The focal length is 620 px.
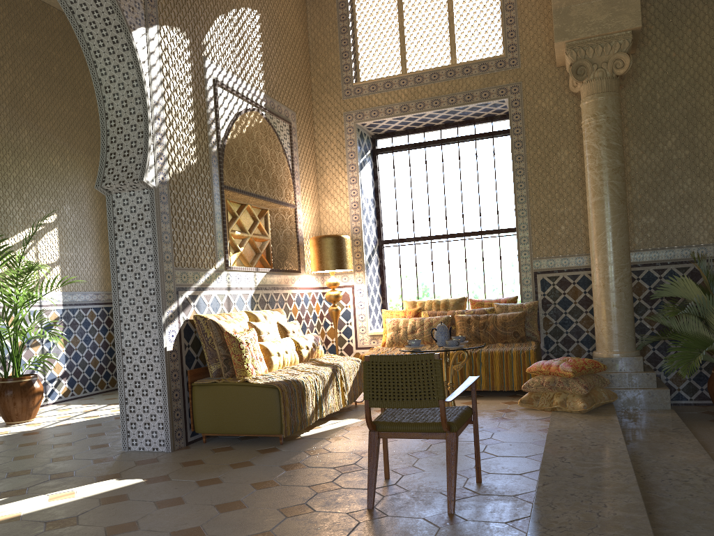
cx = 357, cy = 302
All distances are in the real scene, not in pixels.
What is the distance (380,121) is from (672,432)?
7285 millimetres

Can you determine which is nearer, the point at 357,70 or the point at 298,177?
the point at 298,177

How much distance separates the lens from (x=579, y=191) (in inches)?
407

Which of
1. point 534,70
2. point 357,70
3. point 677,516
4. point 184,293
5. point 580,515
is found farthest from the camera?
point 357,70

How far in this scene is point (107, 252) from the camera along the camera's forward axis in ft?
44.6

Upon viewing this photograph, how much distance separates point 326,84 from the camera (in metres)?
11.8

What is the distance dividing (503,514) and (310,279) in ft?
24.1

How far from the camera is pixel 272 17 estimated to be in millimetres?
10516

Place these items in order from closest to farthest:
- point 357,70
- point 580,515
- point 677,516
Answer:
point 580,515 → point 677,516 → point 357,70

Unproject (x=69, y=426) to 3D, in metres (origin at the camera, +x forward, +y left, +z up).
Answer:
(9.38, 4.37, -1.89)

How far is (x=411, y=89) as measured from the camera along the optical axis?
36.9 feet

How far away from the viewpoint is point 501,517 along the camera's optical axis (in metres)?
4.49

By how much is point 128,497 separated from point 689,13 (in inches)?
414

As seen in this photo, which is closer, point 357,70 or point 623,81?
point 623,81

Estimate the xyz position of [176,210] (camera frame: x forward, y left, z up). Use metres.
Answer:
(7.63, 2.23, 1.14)

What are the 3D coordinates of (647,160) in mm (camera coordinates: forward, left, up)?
(9986, -4697, 2300)

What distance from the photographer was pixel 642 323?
10.1 m

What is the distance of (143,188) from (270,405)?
294cm

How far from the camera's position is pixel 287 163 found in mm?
10691

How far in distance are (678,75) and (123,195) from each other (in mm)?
8585

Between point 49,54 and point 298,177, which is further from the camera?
point 49,54

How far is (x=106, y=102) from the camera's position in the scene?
290 inches

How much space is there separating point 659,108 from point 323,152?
584 cm
